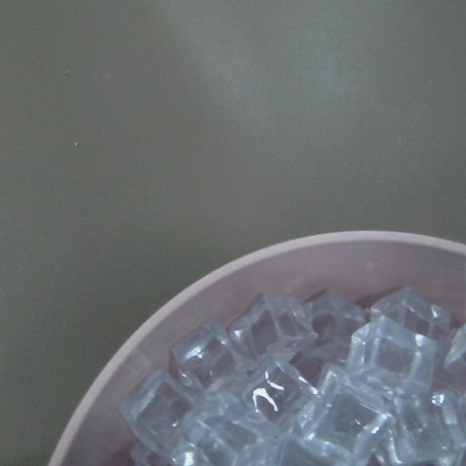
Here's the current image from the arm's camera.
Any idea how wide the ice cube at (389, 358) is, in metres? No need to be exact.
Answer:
About 0.03 m
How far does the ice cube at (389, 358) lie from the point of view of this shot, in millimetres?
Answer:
About 170 mm
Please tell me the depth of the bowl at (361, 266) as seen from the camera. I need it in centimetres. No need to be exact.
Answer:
About 17 cm
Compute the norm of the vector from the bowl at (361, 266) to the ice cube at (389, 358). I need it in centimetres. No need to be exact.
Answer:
About 4 cm
